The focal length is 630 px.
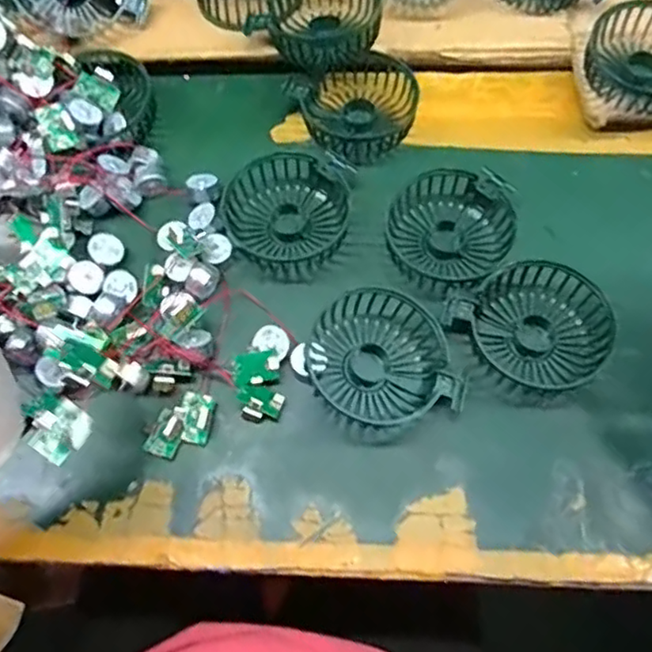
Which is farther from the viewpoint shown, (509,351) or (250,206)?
(250,206)

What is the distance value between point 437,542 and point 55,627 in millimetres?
322

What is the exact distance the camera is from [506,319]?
42.7 cm

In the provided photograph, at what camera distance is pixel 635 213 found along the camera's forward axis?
1.540 ft

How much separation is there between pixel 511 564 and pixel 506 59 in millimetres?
387

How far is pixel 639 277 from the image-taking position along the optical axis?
0.450 meters

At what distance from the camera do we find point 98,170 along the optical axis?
0.467 meters

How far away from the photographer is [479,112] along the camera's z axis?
510 mm

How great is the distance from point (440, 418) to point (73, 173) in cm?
31.5

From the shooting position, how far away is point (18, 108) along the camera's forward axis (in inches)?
18.34

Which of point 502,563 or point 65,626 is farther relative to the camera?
point 65,626

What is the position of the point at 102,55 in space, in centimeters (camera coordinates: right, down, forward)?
(-17.8, -21.5, 50.2)

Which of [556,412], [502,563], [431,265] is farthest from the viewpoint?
[431,265]

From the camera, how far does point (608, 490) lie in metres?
0.381

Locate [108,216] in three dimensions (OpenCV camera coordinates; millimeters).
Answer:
(-160, -81, 465)

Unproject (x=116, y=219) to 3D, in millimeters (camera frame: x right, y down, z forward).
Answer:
(-155, -79, 468)

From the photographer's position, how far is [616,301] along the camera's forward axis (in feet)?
1.453

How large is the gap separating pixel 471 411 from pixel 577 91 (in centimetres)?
28.4

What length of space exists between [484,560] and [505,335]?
14.4 cm

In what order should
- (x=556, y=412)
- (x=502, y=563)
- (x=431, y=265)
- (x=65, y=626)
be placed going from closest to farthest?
(x=502, y=563)
(x=556, y=412)
(x=431, y=265)
(x=65, y=626)

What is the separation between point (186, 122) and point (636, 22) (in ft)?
1.187

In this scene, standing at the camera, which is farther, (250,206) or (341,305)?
(250,206)

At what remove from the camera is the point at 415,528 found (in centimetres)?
37.4
